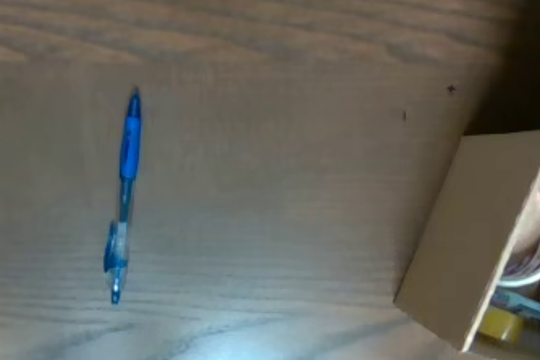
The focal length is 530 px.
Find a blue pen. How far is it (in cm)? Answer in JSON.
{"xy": [118, 247], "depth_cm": 36.6}
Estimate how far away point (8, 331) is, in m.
0.373
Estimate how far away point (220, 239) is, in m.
0.375
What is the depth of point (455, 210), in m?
0.356
